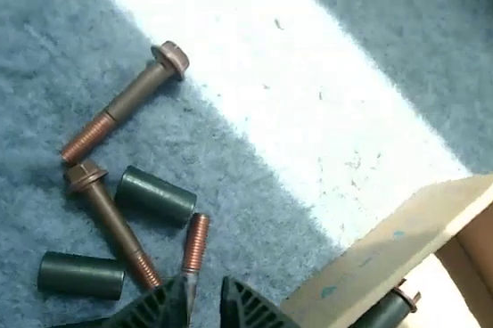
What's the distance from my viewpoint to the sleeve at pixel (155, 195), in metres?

0.179

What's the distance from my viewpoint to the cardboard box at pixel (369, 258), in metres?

0.189

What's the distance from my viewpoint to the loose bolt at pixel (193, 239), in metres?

0.191

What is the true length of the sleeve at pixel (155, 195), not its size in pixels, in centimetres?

3.4

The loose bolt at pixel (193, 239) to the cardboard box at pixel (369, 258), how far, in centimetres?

8.3

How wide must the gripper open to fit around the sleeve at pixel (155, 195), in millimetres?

17

